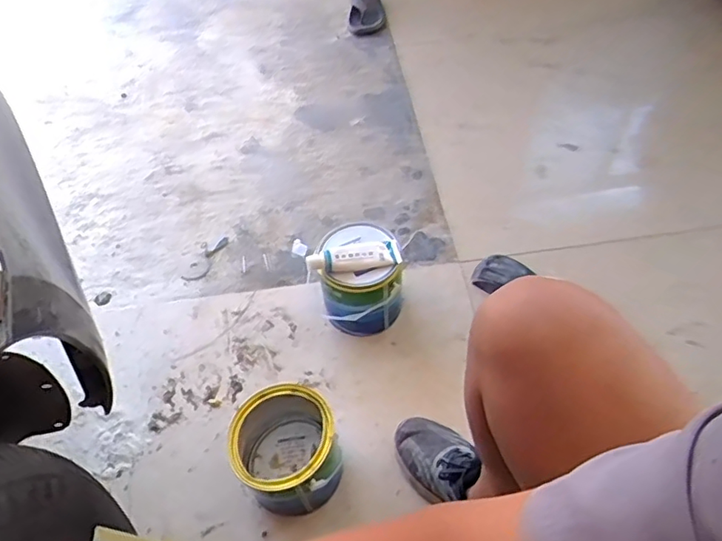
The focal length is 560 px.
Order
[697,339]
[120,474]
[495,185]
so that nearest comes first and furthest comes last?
[120,474] → [697,339] → [495,185]

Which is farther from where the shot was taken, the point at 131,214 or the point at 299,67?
the point at 299,67

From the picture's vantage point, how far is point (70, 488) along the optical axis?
55.1 cm

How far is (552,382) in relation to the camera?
460 mm

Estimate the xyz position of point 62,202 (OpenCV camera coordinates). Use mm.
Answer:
(-704, -161, 1313)

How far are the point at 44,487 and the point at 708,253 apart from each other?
1.279 metres

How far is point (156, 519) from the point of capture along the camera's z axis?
887 mm

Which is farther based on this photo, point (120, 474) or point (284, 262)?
point (284, 262)

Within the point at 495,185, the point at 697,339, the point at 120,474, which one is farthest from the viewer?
the point at 495,185

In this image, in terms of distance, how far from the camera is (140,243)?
48.57 inches

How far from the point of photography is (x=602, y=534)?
0.265 metres

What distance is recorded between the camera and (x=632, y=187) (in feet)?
5.423

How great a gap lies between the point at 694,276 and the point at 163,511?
1127mm

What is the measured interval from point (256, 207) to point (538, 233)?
2.050ft

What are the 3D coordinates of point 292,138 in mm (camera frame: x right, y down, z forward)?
(-171, -330, 1393)

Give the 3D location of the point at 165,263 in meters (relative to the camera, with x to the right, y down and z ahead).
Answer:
(-0.420, -0.015, 1.196)

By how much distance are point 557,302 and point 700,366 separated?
71.9 cm

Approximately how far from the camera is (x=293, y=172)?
52.28 inches

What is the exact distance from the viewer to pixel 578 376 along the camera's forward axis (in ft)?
1.490

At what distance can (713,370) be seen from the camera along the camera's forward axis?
0.999 metres

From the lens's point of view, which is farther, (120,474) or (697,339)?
(697,339)

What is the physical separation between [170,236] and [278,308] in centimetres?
33.2

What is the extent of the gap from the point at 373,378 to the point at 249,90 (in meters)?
0.917
